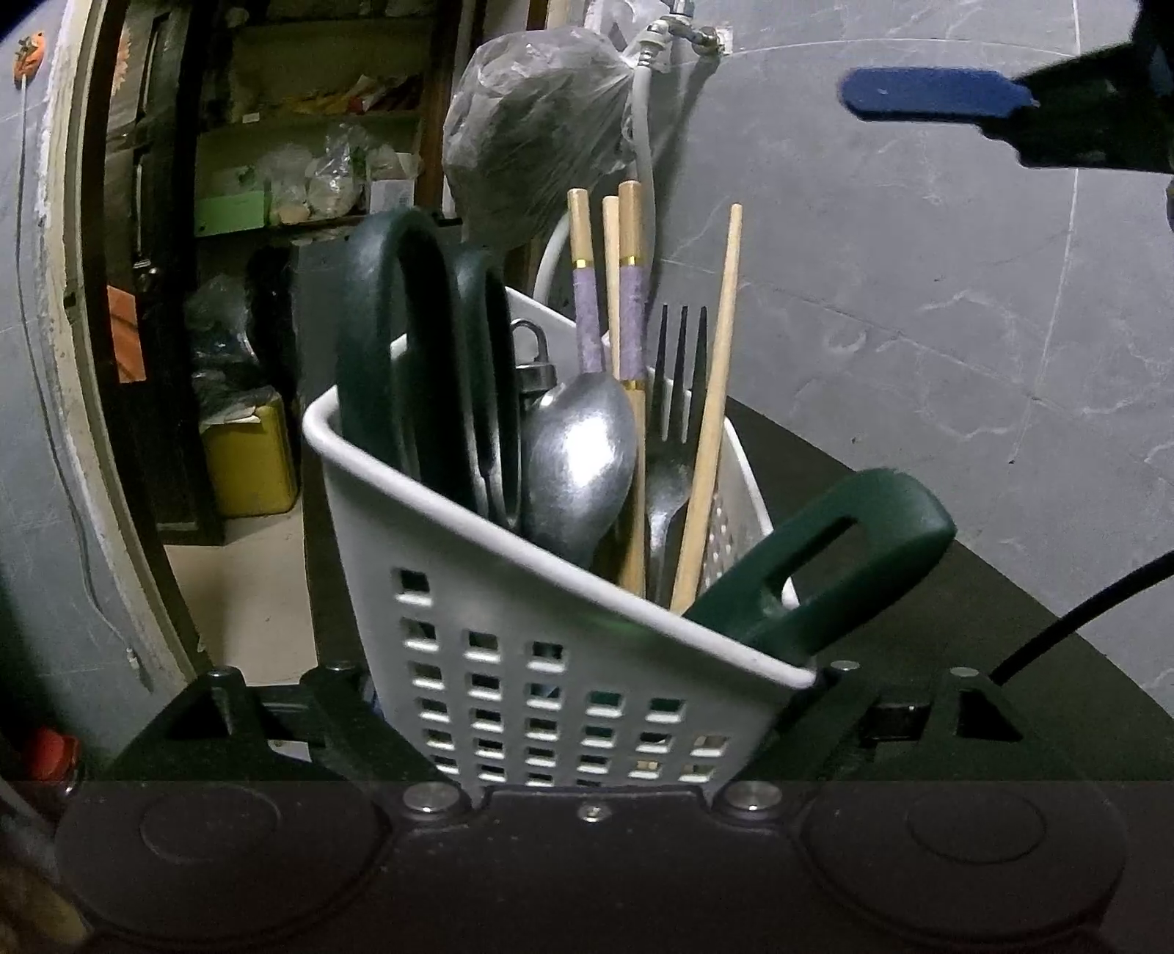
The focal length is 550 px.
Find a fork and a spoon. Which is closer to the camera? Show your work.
Fork: at (674, 465), depth ≈ 16.2 cm
Spoon: at (580, 442), depth ≈ 14.1 cm
Comparison: 14.1 < 16.2
Closer to the camera: spoon
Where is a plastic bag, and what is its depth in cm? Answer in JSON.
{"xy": [536, 114], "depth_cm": 46.9}
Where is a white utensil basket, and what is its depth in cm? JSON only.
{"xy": [511, 664], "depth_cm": 8.2}
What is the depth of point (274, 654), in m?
1.11
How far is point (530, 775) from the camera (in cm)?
10.3
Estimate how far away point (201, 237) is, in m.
1.28
